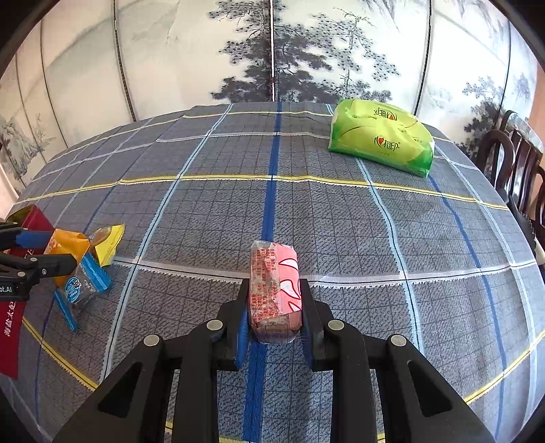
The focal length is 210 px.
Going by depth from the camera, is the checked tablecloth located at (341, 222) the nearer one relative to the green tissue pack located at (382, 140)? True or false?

true

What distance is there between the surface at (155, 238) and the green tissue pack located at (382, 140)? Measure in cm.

Around 25.1 centimeters.

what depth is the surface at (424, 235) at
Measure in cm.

Approximately 15.5 centimeters.

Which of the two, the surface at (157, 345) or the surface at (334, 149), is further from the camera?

I think the surface at (334, 149).

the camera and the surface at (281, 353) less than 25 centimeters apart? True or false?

true

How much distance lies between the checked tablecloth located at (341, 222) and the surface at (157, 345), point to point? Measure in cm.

Best guess: 15.2 centimeters.

